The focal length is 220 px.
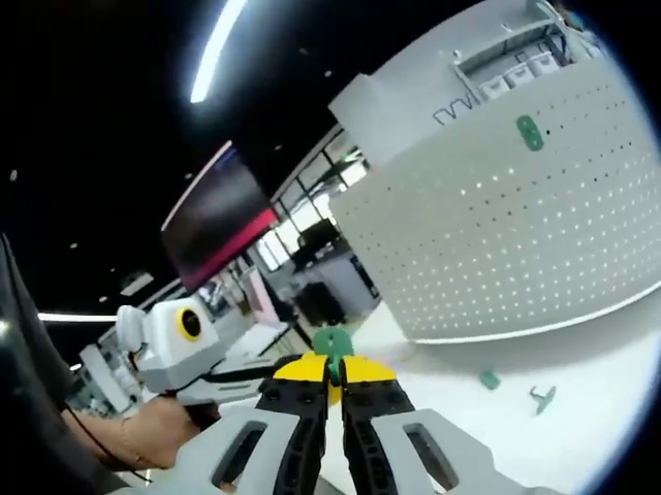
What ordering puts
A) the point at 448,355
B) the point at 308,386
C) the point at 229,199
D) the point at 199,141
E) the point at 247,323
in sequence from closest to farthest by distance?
the point at 308,386 → the point at 448,355 → the point at 229,199 → the point at 199,141 → the point at 247,323

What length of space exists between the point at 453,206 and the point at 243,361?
12.38 inches

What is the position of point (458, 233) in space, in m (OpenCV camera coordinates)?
(0.182, -0.032, 0.285)

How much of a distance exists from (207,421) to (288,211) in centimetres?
534.9

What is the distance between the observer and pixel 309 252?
9.945 ft

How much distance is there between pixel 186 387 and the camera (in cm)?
10.7

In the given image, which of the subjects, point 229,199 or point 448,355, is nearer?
point 448,355

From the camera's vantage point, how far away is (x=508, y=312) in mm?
276

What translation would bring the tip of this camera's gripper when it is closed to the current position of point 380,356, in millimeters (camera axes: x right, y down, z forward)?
(103, 196, 368)

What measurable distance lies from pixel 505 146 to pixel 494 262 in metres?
0.168

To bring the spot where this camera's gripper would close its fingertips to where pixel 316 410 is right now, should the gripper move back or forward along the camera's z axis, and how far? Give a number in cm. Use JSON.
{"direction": "back", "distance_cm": 6.8}

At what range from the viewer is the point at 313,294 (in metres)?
2.660

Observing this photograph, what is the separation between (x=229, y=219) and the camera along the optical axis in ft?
2.225

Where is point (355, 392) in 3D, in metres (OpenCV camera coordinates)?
(0.008, 0.053, 0.072)

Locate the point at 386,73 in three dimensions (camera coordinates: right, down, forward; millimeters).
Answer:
(667, -2325, 2020)

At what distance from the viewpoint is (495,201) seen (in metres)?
0.226

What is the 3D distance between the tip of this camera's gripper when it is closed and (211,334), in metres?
0.122

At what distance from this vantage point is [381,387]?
0.073m

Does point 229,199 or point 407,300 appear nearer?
point 407,300

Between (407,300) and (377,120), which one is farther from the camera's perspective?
(377,120)

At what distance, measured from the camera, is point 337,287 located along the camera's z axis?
2.699 metres

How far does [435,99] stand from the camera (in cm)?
190.9

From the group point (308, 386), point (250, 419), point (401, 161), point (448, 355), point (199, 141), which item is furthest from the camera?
point (199, 141)

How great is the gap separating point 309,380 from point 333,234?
3116 mm

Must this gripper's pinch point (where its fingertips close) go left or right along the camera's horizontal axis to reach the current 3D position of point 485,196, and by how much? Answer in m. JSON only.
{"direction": "right", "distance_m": 0.189}

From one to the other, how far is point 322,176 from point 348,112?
1.779 m

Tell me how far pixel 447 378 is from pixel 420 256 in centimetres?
23.4
